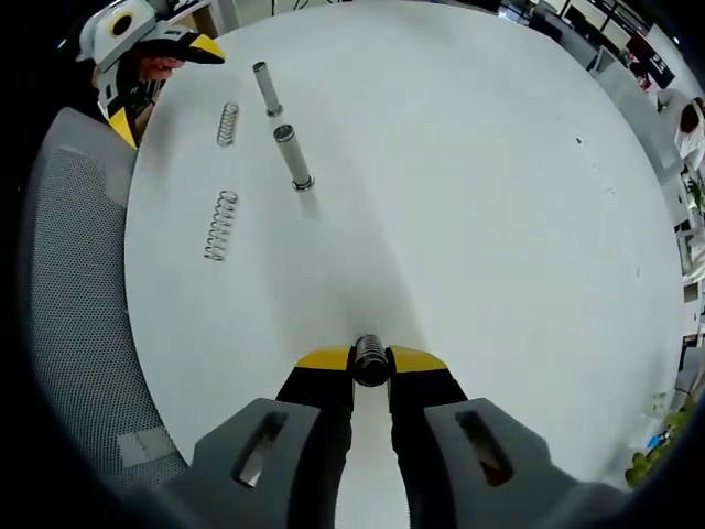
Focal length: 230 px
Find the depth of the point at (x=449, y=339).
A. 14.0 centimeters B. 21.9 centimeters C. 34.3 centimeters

A

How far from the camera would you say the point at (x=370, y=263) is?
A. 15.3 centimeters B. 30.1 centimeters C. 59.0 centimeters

A

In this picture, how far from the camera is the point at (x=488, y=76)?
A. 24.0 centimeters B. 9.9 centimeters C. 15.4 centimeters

A

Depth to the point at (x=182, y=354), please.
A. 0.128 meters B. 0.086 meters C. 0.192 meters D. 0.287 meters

A

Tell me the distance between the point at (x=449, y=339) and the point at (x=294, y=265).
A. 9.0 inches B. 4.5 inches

B

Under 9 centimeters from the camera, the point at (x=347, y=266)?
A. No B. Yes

A

